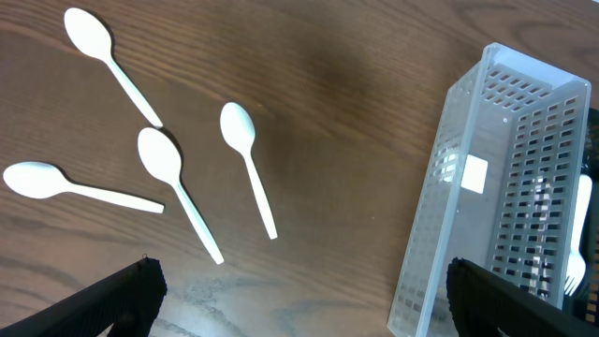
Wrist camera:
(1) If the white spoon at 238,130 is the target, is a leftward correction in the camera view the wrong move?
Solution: No.
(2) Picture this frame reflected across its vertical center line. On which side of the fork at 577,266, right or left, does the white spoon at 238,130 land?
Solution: Right.
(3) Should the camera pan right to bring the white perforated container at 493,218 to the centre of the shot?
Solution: Yes.
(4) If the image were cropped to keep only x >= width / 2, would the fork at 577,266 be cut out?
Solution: No.
